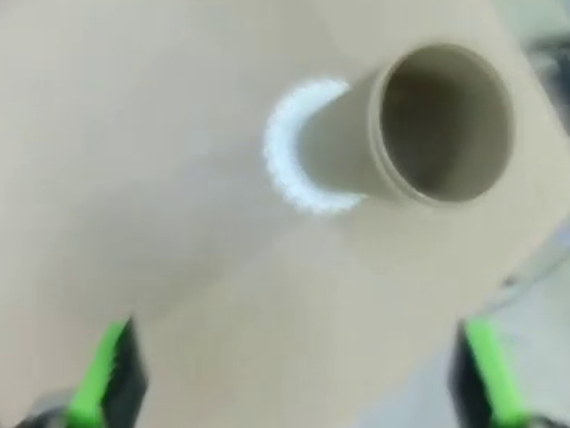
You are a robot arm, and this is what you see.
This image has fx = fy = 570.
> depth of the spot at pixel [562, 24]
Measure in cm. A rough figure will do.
158
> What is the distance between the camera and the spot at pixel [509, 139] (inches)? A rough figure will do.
11
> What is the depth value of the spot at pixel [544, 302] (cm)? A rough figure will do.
156
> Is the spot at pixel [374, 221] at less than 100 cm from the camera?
yes
